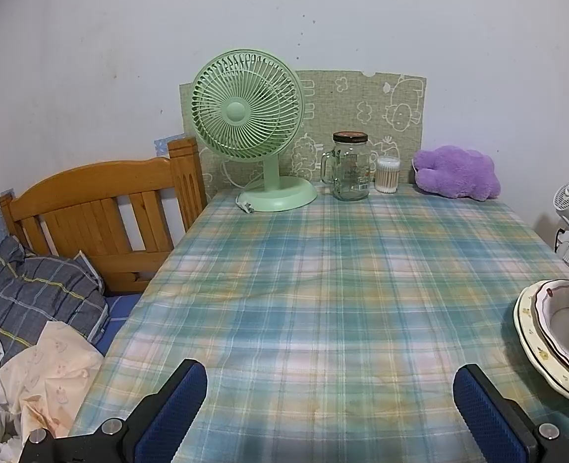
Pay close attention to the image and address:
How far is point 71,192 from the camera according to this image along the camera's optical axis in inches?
31.63

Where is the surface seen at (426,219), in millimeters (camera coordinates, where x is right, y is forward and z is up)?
(266, 534, 28)

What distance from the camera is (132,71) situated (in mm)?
653

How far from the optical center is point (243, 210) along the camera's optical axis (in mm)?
621

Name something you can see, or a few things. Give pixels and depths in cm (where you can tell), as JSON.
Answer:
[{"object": "glass jar", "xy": [350, 167]}, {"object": "wooden bed headboard", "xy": [97, 207], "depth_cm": 81.9}, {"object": "purple plush toy", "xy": [457, 172], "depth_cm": 60.8}, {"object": "grey striped pillow", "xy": [33, 292]}, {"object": "green desk fan", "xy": [251, 128], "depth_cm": 50.1}, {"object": "patterned green board", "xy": [365, 103], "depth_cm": 65.4}]

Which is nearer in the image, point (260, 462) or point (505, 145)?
point (260, 462)

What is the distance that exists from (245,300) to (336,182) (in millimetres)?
351

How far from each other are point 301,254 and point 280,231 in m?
0.084

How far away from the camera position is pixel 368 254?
1.451 feet

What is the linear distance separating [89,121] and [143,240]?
407mm

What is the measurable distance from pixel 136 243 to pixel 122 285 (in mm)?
191

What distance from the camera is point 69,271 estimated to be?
798 mm

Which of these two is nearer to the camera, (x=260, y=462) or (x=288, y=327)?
(x=260, y=462)

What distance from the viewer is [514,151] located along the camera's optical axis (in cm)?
63.2

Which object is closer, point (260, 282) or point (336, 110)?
point (260, 282)

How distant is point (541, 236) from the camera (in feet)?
2.377

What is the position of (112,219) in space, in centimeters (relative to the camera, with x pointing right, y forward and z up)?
(-53.4, 83.6, 5.5)

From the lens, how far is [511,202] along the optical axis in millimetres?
699
